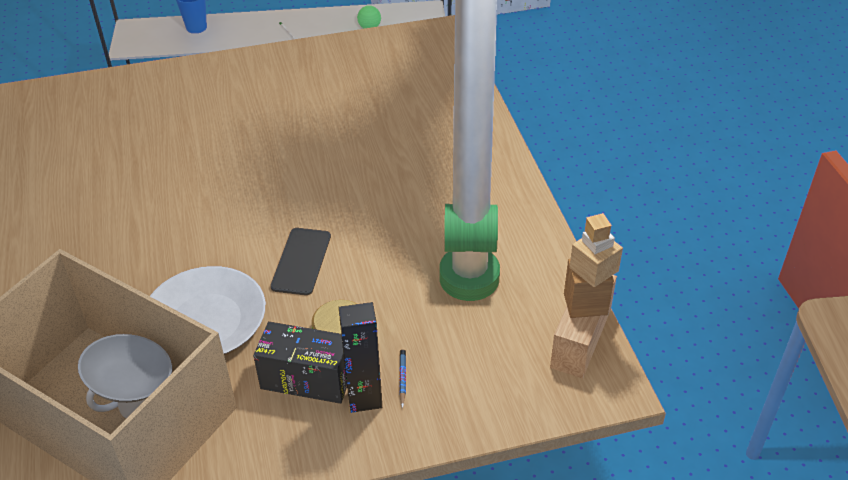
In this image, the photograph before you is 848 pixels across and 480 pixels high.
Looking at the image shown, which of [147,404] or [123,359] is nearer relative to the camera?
[147,404]

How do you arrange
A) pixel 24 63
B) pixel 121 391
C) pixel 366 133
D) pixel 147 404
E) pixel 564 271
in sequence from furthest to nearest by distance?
pixel 24 63 → pixel 366 133 → pixel 564 271 → pixel 121 391 → pixel 147 404

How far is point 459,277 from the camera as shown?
1.581m

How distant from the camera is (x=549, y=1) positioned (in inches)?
130.64

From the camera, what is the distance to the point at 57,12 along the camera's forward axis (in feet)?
10.990

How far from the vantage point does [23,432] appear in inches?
55.21

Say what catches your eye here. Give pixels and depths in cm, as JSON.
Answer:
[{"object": "block", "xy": [586, 295], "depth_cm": 142.9}, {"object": "box", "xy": [361, 356], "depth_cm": 135.5}]

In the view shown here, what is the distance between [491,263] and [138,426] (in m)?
0.615

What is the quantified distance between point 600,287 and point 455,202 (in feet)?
0.829

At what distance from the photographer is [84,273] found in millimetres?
1437

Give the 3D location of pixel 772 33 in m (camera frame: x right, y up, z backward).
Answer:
(1.120, 0.664, -3.209)

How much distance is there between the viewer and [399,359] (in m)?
1.510

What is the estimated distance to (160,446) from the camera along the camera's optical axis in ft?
4.309

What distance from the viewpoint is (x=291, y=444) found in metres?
1.405

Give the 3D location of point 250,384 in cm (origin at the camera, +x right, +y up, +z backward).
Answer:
(-25.7, -21.4, -148.1)

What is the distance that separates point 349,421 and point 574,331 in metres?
0.349

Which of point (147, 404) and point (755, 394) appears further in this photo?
point (755, 394)

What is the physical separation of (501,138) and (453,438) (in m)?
0.674
